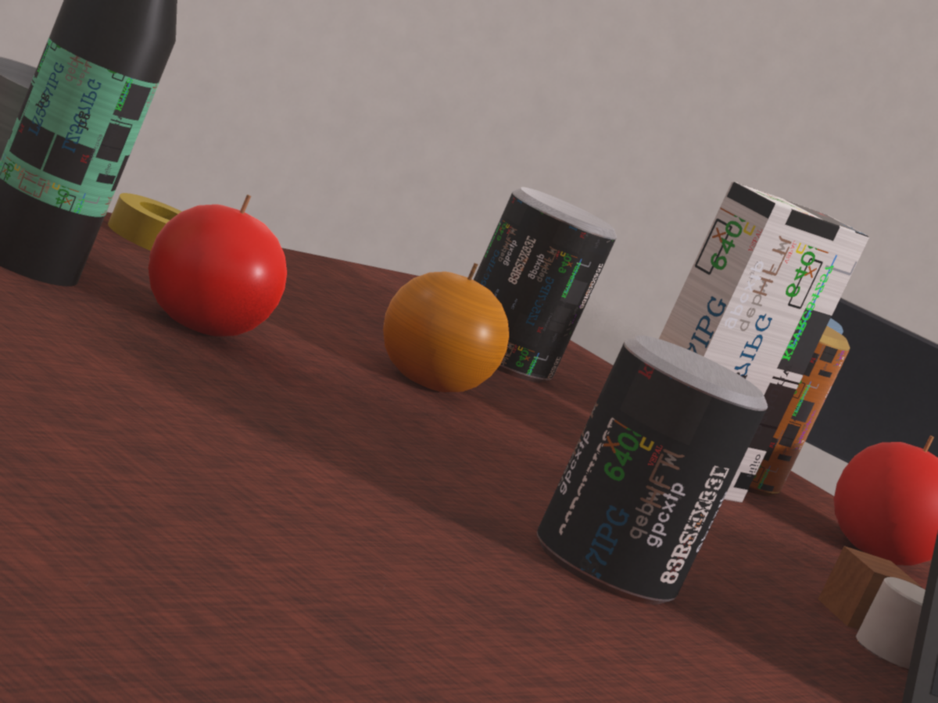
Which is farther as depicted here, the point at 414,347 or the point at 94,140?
the point at 414,347

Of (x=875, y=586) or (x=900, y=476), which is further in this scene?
(x=900, y=476)

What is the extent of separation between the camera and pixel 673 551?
39.16 inches

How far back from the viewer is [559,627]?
2.998ft

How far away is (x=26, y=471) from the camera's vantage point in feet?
2.679

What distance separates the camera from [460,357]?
120.7 cm

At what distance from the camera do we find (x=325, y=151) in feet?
12.914

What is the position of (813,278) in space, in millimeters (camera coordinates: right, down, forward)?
(202, -43, 1254)

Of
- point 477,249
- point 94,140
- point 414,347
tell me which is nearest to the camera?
point 94,140

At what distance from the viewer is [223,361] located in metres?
1.101

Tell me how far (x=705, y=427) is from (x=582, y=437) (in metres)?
0.065

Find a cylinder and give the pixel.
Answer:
(893, 622)

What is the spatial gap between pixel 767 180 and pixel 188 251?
130.42 inches

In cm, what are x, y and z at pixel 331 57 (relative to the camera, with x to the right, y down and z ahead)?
(-25.0, -53.4, 387.5)

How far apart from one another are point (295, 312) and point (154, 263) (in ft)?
0.584

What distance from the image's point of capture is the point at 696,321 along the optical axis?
4.035ft

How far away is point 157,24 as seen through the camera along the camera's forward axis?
107.7 centimetres

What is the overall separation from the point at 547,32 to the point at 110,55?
3002mm
